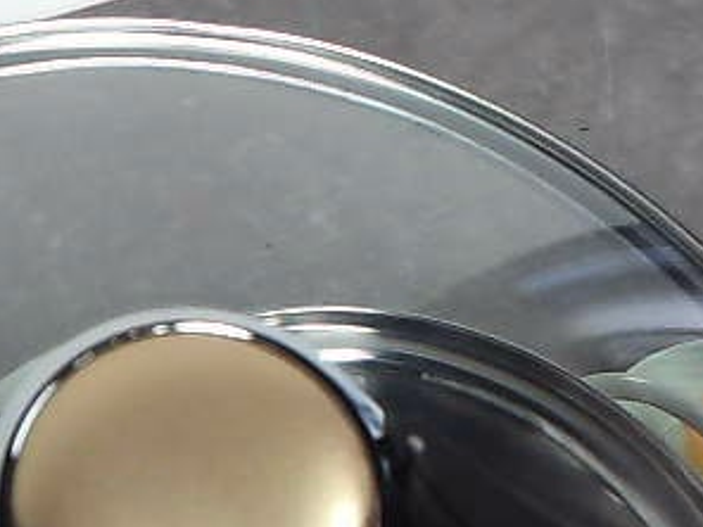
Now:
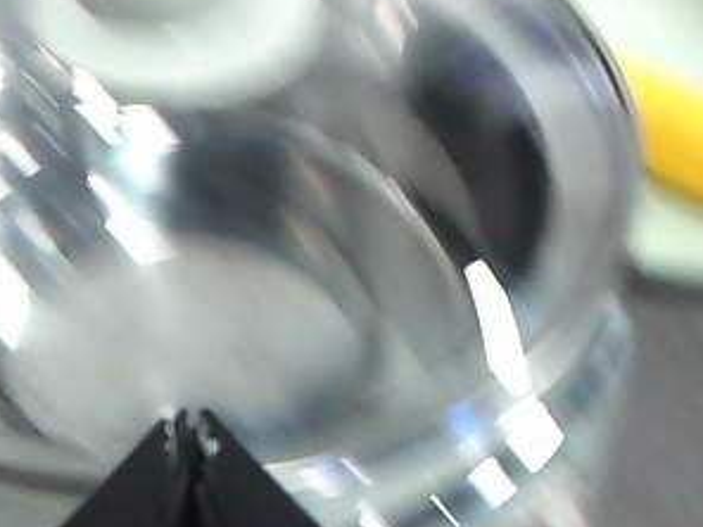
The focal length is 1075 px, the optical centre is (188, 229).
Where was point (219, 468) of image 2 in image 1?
on the gripper
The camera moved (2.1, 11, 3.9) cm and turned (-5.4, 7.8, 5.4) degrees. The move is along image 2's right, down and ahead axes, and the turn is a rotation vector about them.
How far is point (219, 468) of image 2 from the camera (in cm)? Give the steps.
In image 1: it moves with the camera, so can't triangulate
Estimated depth: about 11.3 cm
